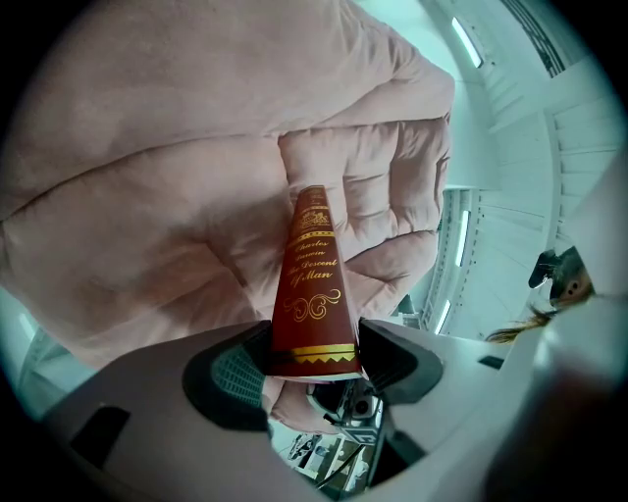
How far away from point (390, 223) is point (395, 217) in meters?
0.030

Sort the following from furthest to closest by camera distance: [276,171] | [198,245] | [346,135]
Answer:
[346,135]
[276,171]
[198,245]

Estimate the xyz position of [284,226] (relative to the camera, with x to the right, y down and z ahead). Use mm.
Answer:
(-61, -38, 269)

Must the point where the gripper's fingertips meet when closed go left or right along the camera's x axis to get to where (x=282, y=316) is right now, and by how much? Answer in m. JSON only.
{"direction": "left", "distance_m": 0.029}

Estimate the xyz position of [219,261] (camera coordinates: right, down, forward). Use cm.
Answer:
(-12.9, 1.8, 17.5)

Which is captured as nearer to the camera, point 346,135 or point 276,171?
point 276,171

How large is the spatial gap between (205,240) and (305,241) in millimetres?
131

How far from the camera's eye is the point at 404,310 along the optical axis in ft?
6.842

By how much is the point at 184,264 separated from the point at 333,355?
147 millimetres

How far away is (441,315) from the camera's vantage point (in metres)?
3.117

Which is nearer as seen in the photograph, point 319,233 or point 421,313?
point 319,233

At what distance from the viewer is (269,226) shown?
0.782 feet

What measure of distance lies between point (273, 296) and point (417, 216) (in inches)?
17.81

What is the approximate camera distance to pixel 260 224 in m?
0.219

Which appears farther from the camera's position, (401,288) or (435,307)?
(435,307)

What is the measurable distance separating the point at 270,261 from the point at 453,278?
14.334ft

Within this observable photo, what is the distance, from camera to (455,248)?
286.1 cm

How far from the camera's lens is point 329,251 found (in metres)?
0.103

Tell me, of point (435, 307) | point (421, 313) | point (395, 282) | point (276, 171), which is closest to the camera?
point (276, 171)

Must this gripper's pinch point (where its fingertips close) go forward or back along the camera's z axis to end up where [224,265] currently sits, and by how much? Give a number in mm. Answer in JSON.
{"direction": "forward", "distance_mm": 74}

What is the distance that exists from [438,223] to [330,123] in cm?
47.9

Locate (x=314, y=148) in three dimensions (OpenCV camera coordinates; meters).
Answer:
(-0.005, -0.183, 0.245)

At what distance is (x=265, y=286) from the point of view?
0.842 ft

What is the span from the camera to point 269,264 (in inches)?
10.12

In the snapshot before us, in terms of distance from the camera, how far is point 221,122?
0.081m

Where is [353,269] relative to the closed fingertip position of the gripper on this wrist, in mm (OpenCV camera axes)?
(99, 11, 316)

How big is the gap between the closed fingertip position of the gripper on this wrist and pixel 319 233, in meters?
0.064
